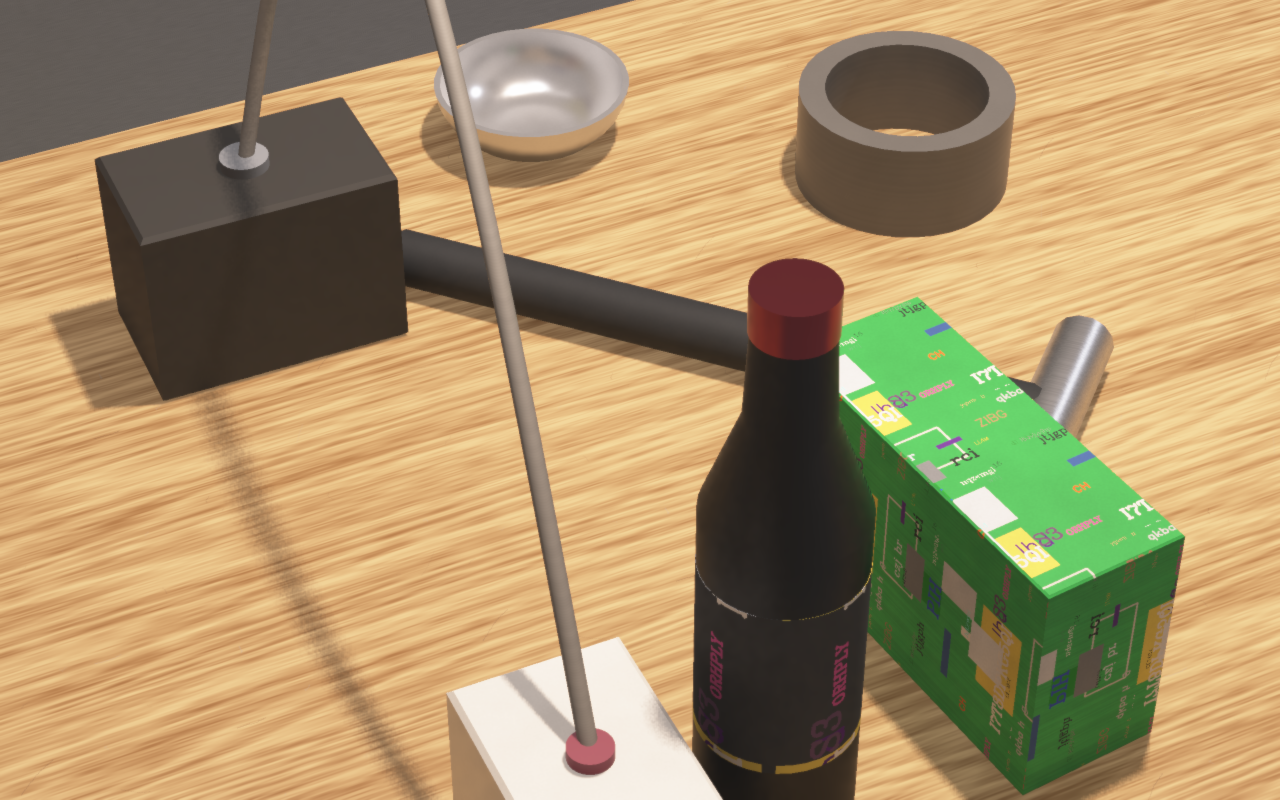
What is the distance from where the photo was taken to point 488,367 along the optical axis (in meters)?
1.187

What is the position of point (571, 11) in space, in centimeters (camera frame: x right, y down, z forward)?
(-6.4, -36.2, 255.3)

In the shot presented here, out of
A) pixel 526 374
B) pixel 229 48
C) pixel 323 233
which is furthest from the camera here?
pixel 229 48

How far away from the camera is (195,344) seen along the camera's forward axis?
3.792 feet

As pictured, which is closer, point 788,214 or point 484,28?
point 788,214

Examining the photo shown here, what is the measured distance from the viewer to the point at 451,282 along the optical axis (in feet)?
3.960

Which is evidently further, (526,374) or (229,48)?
(229,48)

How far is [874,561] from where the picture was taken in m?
1.036

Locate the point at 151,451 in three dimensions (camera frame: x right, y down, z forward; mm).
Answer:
(-204, 22, 1145)

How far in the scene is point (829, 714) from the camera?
0.941 m

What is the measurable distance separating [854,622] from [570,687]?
0.323 ft

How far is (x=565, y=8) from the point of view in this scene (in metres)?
2.557

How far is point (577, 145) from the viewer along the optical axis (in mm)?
1281

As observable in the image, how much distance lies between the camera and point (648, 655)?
3.456 feet

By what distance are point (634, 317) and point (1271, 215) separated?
1.028ft

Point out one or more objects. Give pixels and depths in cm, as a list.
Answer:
- box [1003, 552]: 95.0 cm

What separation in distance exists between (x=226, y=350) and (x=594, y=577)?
0.652 ft

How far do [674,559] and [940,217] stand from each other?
0.250m
